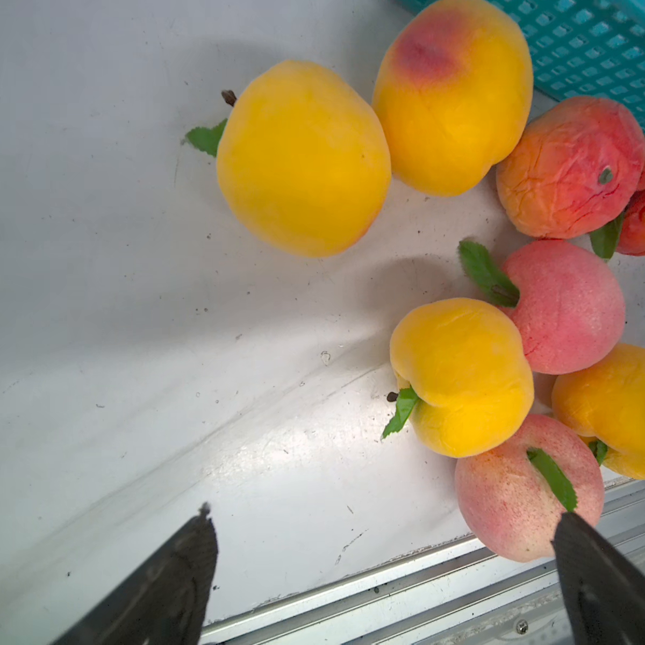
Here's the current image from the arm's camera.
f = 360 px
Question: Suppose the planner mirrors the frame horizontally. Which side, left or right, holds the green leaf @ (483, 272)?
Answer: Left.

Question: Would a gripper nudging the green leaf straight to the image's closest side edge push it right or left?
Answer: Right.

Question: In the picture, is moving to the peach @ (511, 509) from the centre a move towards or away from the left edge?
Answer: Away from.

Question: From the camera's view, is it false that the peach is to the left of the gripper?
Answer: Yes.

